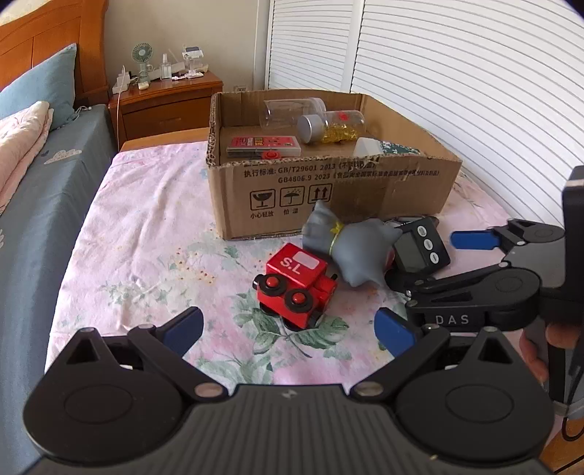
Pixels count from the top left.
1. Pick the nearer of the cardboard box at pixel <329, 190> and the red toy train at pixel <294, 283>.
red toy train
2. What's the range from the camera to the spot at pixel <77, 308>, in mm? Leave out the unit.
174
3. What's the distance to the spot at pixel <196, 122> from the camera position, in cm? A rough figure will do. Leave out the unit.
101
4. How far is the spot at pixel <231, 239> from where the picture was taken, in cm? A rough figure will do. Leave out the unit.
24
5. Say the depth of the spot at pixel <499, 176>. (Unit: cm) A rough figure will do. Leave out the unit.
41
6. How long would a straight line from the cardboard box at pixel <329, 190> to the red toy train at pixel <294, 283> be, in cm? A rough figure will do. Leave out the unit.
9
